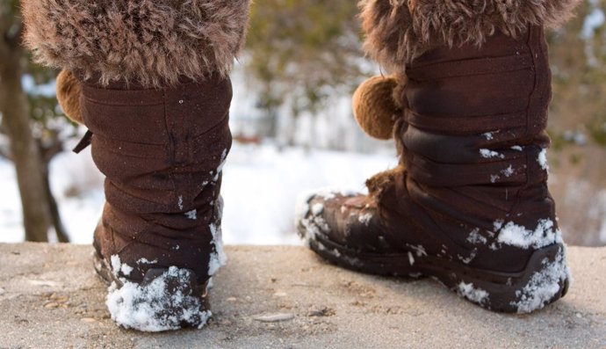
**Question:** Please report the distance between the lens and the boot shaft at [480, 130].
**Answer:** 937 mm

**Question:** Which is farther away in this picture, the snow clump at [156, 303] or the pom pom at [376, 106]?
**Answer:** the pom pom

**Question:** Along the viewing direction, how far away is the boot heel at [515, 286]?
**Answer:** 946 mm

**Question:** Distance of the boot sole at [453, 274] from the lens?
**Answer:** 990 mm

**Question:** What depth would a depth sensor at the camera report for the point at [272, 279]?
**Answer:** 1053 mm

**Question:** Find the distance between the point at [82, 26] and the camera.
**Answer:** 845 mm

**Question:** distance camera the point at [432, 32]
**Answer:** 930 mm

